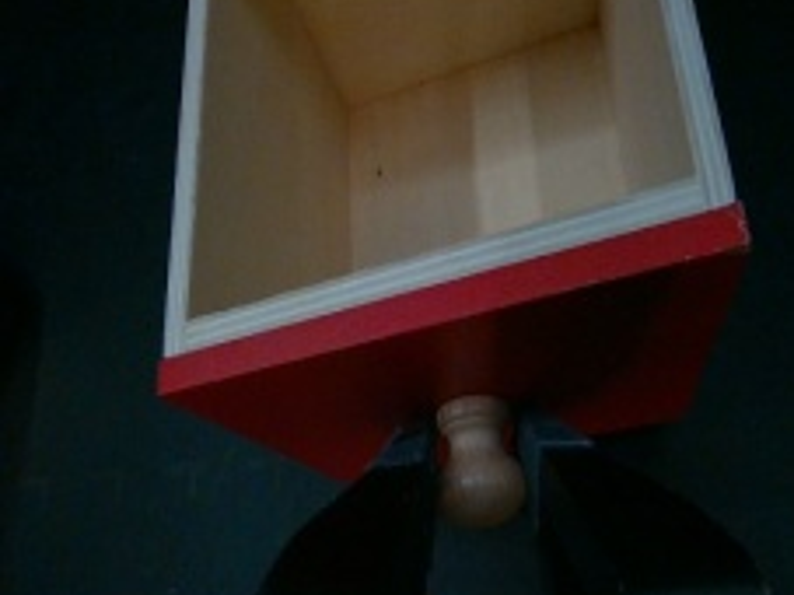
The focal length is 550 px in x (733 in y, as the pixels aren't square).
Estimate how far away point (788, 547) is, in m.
0.160
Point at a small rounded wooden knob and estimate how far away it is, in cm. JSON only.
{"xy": [477, 467], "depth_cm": 12.2}
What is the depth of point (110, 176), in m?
0.275
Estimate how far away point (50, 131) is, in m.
0.297
